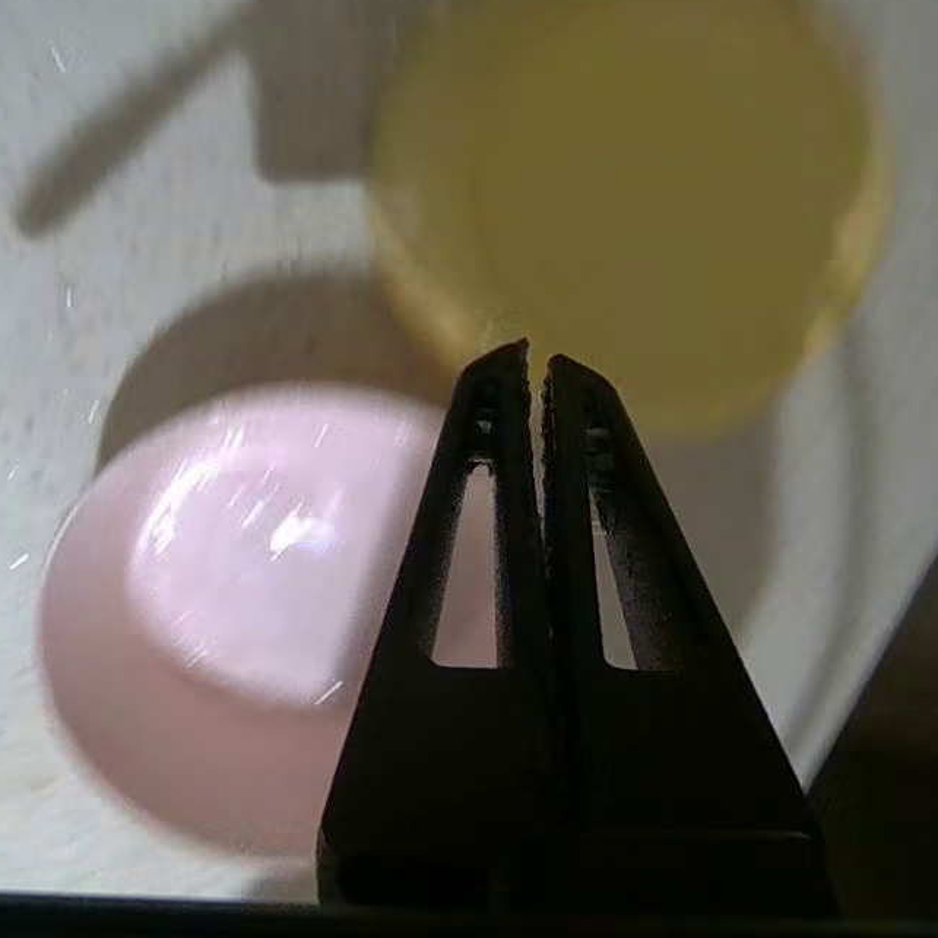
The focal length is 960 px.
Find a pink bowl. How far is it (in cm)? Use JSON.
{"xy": [235, 531], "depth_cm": 24.9}
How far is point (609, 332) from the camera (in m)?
0.240
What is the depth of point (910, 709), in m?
0.569
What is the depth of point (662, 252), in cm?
23.7
